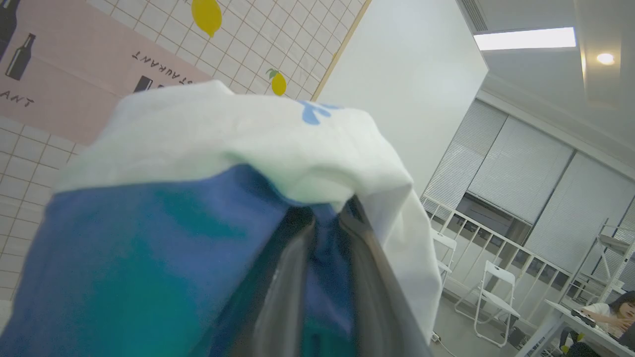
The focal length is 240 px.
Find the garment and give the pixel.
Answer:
(208, 164)

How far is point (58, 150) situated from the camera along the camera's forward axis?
50.1 cm

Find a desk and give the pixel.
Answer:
(557, 318)

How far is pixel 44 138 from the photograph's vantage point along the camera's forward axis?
48.5cm
